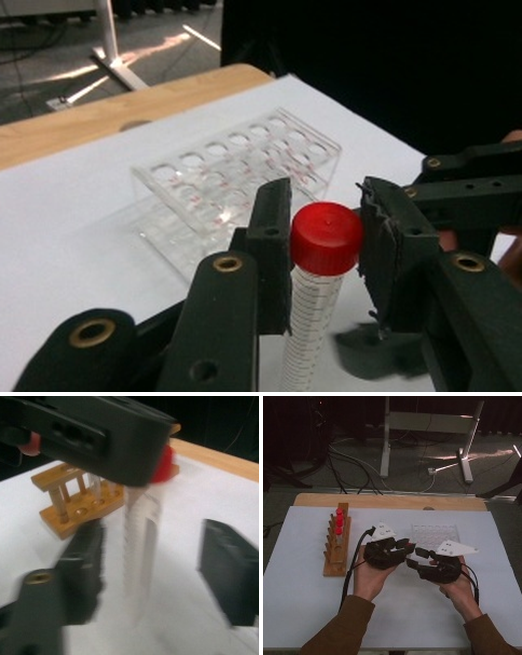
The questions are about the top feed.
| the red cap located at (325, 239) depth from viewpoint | 3.6 in |
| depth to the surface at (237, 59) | 58.6 in |
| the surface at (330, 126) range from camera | 18.3 in |
